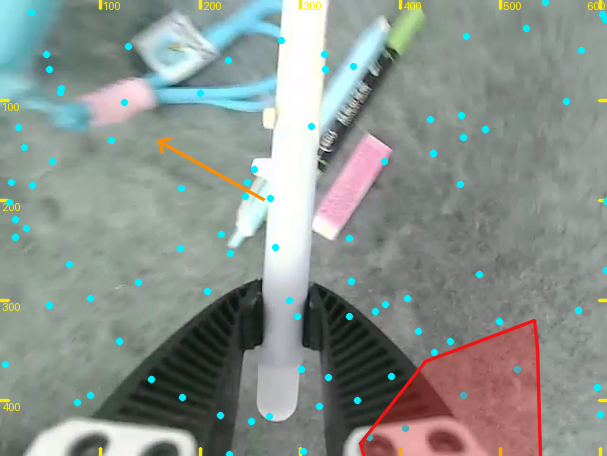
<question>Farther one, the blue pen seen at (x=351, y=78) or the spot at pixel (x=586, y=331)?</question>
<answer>spot at pixel (x=586, y=331)</answer>
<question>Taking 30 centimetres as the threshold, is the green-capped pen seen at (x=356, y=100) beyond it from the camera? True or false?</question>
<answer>False</answer>
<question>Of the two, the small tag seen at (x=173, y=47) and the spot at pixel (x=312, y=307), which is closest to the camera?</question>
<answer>spot at pixel (x=312, y=307)</answer>
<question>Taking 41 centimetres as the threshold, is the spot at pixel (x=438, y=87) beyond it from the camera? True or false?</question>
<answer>False</answer>
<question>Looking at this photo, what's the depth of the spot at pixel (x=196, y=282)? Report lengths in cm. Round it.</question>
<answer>24</answer>
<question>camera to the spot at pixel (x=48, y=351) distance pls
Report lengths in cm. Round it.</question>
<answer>23</answer>
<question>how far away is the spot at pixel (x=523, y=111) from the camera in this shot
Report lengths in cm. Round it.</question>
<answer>24</answer>
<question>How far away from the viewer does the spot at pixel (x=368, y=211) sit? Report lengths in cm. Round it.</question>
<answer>24</answer>
